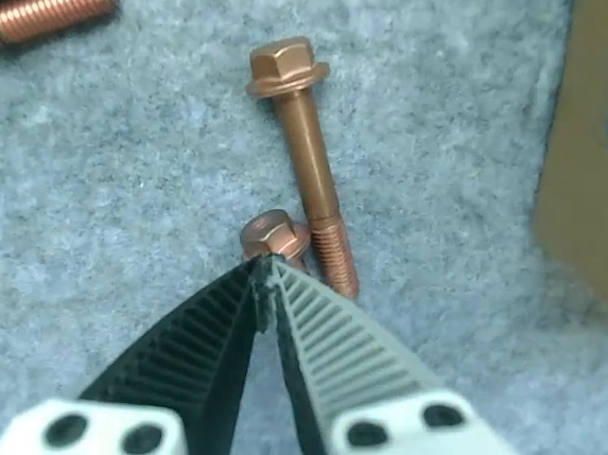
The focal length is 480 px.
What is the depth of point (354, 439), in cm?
7.5
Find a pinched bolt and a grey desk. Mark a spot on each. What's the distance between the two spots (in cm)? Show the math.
Pinched bolt: pixel (275, 233), depth ≈ 12.4 cm
Grey desk: pixel (105, 158), depth ≈ 12.9 cm
Offset in the image plane ≈ 5.0 cm
Depth offset = 12.9 − 12.4 = 0.5 cm
Total distance = √(offset in the image plane² + depth offset²) = √(5.0² + 0.5²) = 5.0 cm
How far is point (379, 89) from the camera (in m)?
0.125
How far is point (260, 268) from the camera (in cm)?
12.3
